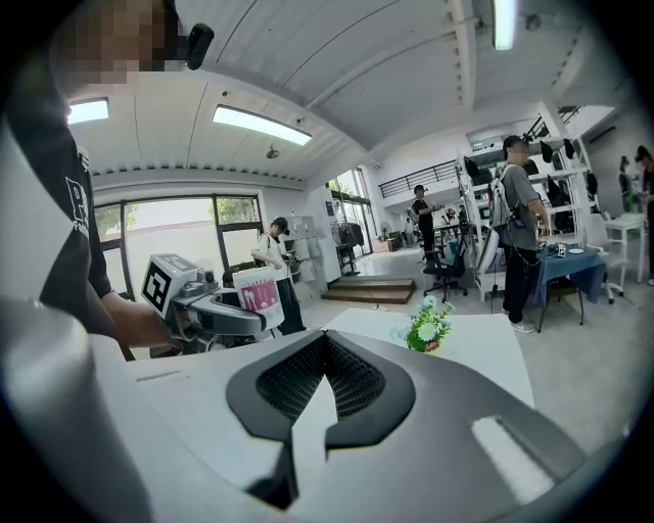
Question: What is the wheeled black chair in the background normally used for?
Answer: It is used for sitting on, usually at a desk.

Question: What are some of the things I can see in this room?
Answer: People, tables, office chairs, shelves, flowers, ceiling lights

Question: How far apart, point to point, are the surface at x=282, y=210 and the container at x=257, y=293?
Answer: 3.48 m

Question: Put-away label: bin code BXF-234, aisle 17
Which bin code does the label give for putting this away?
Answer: BXF-234

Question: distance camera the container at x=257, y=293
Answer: 0.16 m

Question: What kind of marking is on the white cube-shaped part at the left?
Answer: A black and white square marker pattern

